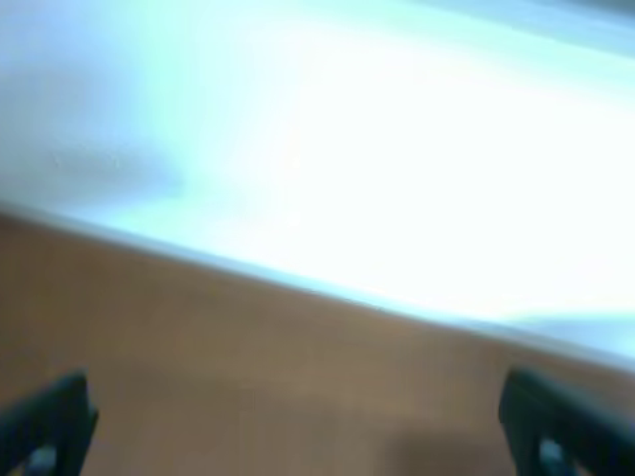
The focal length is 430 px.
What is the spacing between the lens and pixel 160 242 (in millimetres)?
568

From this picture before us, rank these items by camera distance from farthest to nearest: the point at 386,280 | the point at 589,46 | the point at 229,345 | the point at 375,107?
the point at 386,280 → the point at 229,345 → the point at 375,107 → the point at 589,46

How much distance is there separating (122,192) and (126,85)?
15.2cm

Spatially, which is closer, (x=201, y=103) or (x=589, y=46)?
(x=589, y=46)

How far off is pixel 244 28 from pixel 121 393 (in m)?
0.38

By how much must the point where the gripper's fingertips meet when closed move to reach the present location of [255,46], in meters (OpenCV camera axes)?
(-0.046, -0.189, 0.251)

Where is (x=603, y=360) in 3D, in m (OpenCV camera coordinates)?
(0.391, 0.168, 0.595)

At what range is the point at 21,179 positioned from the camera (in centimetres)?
51.3

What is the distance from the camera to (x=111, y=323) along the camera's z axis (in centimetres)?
49.8

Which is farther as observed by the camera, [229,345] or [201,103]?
[229,345]

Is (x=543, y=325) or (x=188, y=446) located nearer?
(x=188, y=446)

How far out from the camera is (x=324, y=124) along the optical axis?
390mm

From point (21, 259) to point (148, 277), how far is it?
0.16m

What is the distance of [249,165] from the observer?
17.32 inches

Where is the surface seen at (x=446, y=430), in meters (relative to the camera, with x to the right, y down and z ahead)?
(0.147, 0.220, 0.493)

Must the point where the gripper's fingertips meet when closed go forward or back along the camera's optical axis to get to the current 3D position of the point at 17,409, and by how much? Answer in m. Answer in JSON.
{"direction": "back", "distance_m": 0.024}

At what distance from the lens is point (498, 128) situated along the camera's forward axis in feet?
1.20

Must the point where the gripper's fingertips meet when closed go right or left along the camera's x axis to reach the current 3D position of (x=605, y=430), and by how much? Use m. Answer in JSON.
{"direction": "right", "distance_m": 0.048}

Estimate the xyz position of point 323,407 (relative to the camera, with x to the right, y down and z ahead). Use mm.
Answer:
(6, 191, 483)

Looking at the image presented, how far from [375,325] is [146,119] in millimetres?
366

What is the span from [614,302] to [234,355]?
447 millimetres

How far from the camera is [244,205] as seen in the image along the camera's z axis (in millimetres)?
486

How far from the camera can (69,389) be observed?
0.276 feet

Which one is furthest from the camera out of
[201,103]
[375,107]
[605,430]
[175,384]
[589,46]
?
[175,384]

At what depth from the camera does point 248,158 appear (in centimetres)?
43.1

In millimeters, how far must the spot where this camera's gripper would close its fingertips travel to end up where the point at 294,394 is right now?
418

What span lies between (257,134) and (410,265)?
0.24 m
